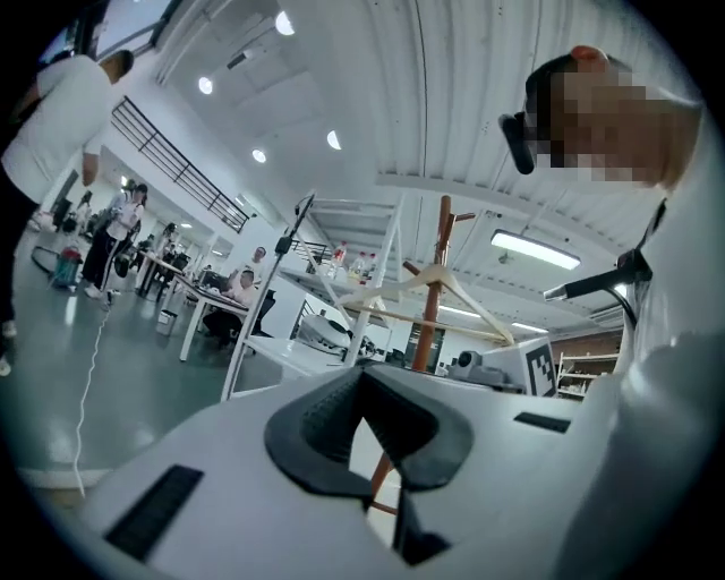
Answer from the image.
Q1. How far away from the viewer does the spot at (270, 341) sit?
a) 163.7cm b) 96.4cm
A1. b

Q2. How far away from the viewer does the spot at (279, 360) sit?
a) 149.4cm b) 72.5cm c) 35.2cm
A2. b

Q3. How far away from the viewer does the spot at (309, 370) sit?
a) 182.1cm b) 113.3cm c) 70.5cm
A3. c

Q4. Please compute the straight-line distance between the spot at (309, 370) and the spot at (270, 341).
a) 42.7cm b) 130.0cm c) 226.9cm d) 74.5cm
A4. a

